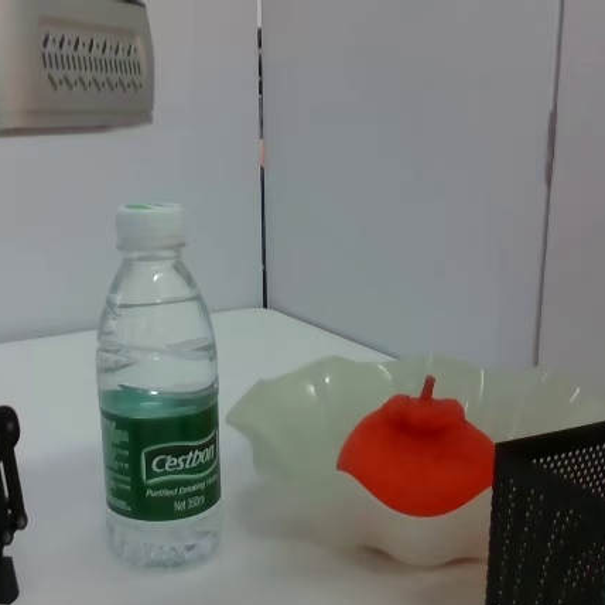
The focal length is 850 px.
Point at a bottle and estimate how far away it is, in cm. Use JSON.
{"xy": [159, 397], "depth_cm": 40.0}
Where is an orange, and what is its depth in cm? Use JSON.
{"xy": [416, 450], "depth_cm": 43.0}
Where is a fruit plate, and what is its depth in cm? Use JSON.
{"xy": [311, 410], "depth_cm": 54.0}
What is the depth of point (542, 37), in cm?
56.0
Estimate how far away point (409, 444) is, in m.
0.432
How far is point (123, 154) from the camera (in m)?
0.847
